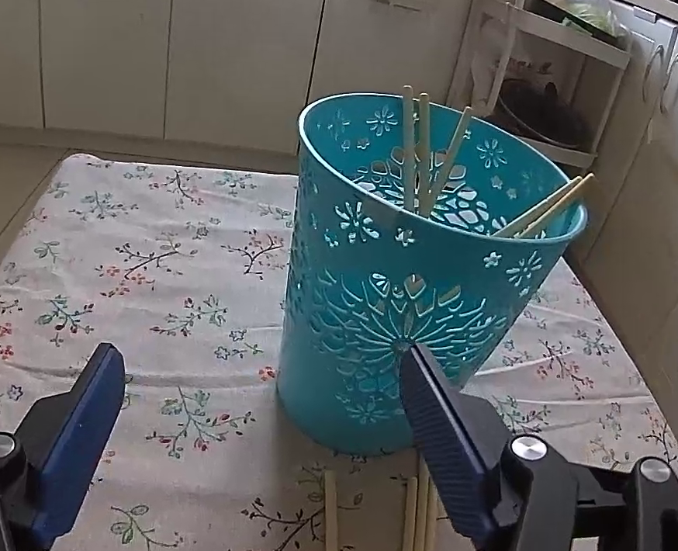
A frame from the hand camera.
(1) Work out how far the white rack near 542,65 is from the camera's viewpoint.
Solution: Approximately 110.9 centimetres
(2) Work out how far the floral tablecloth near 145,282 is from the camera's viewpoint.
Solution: Approximately 31.3 centimetres
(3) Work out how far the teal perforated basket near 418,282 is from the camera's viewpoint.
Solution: Approximately 16.5 centimetres
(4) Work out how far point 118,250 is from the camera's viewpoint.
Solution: Approximately 33.0 centimetres
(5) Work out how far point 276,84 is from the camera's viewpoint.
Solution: Approximately 115.0 centimetres
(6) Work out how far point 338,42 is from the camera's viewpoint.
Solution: Approximately 109.0 centimetres
